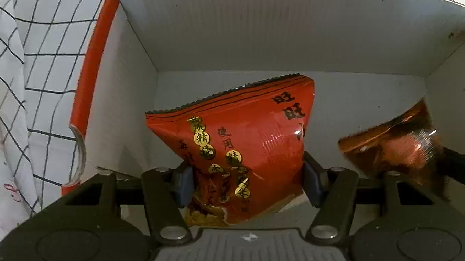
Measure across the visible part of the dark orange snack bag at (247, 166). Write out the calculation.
True size ~ 6.2 cm
Opposite edges: (227, 91), (260, 213)
Size in pixels = sqrt((260 - 227)**2 + (213 - 91)**2) = 126 px
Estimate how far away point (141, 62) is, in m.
0.173
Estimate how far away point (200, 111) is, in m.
0.115
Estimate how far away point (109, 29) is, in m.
0.124
